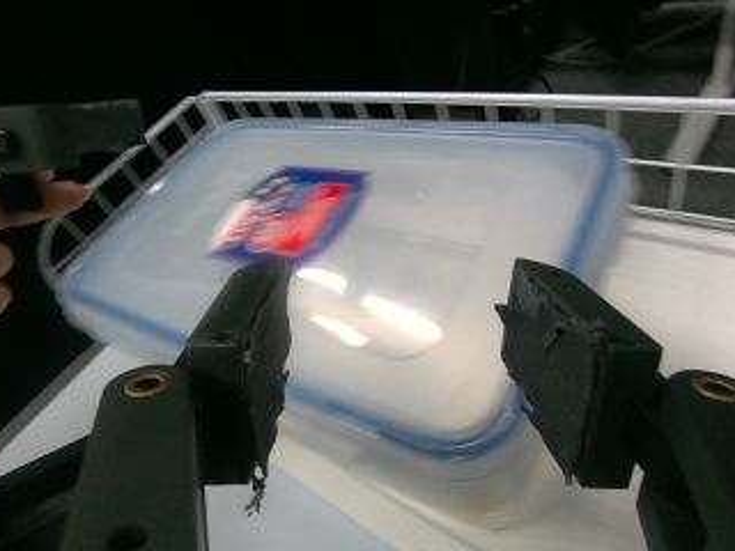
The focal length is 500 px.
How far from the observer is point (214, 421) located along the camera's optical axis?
7.5 centimetres

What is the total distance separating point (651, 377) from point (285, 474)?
0.379 metres

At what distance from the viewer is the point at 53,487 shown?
0.062 metres

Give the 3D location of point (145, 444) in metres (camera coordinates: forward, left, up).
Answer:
(0.057, 0.026, -0.020)

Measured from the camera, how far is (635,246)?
45.3 centimetres

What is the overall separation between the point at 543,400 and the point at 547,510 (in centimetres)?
27.7

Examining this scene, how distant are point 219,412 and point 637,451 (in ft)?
0.204

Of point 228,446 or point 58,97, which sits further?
point 58,97

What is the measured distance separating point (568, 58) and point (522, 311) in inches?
77.90

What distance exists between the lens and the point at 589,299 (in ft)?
0.283

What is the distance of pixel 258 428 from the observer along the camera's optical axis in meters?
0.078

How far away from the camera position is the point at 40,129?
18.4 centimetres

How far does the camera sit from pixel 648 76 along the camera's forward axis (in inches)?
63.12

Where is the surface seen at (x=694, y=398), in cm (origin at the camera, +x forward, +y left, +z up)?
(6.7, -4.3, -1.6)

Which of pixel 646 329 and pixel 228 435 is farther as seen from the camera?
pixel 646 329

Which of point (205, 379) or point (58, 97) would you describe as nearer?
point (205, 379)

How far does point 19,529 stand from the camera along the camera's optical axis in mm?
59
